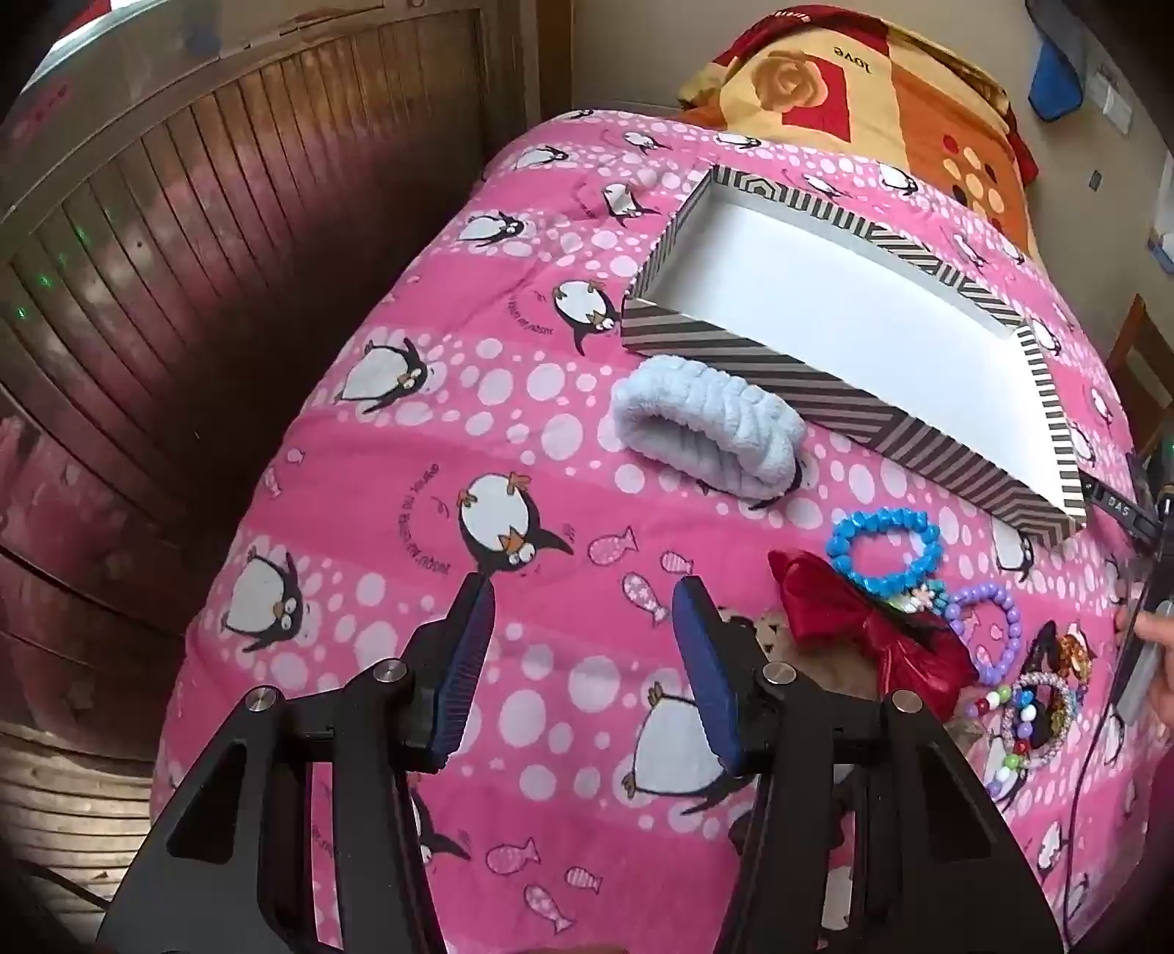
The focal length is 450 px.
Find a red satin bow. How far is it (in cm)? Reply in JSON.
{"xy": [825, 607], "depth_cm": 12.8}
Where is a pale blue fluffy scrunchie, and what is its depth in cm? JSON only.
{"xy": [687, 415], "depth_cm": 17.2}
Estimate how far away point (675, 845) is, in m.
0.125
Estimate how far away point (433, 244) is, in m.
0.285
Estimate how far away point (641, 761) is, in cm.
14.3
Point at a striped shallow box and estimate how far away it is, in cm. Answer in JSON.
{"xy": [654, 329], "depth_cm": 21.4}
